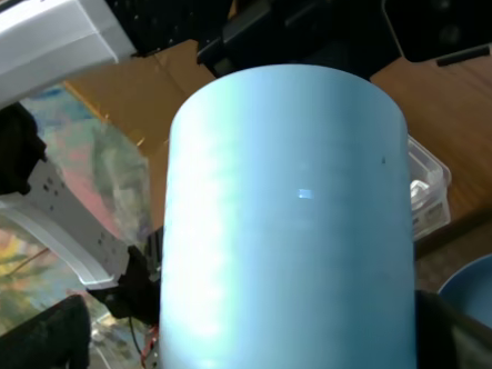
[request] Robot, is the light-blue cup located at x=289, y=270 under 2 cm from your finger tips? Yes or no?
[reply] no
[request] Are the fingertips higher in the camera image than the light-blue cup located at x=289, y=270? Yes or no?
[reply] no
